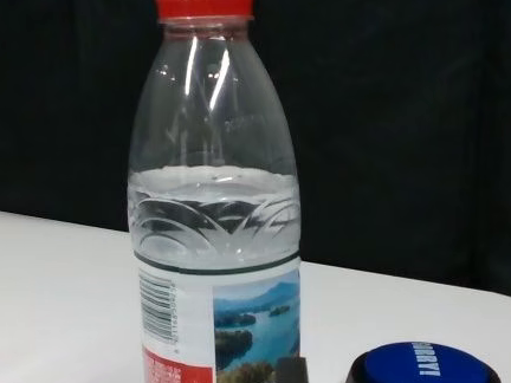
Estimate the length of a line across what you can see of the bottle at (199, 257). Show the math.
Actual size: about 5.9 cm
Edge pixels: (136, 257), (299, 257)
Size in the image = 299 - 136 = 163 px
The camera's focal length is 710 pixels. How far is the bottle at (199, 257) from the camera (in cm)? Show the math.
Depth = focal length * actual size / size in the image = 710 * 5.9 / 163 = 25.7 cm
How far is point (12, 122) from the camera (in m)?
0.764
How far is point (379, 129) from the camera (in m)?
0.601
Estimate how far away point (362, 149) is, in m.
0.613
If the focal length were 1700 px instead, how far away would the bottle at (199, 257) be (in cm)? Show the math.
Depth = focal length * actual size / size in the image = 1700 * 5.9 / 163 = 61.5 cm
